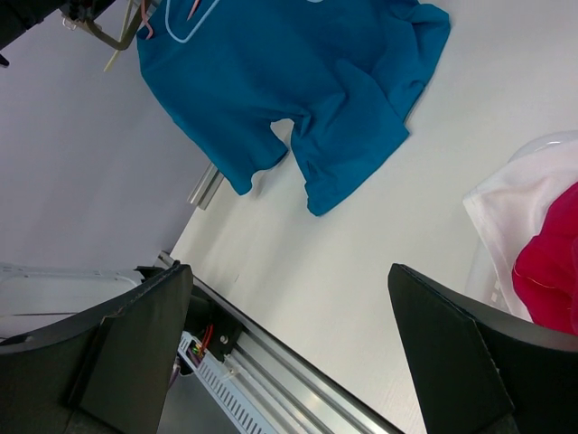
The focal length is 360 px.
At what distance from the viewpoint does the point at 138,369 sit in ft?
0.318

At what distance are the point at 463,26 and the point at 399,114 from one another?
183 mm

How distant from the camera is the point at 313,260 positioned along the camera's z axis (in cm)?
55.1

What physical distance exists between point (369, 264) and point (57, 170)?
0.645m

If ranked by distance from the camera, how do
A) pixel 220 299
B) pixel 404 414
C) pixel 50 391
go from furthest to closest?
pixel 220 299 > pixel 404 414 > pixel 50 391

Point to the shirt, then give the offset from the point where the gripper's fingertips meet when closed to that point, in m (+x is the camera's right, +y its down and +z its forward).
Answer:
[298,81], offset (0.012, -0.268, 0.482)

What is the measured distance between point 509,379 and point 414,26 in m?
0.668

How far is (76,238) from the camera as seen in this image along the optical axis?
76.7 cm

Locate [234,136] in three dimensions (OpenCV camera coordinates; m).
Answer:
(-0.109, -0.157, 0.662)

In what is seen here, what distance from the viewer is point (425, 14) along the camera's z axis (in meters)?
0.587

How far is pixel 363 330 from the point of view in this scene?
1.453ft

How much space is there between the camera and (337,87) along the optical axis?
0.642 m

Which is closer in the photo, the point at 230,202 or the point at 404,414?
the point at 404,414

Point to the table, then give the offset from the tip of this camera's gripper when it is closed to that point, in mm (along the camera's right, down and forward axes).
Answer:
[289, 271], offset (-3, 63, 427)

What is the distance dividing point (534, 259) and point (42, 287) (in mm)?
542

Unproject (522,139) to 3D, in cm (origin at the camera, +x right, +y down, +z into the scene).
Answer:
(27.7, -9.8, 42.2)

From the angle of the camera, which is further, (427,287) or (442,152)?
(442,152)

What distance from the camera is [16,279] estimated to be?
17.24 inches

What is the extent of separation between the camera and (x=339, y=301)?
0.487 m
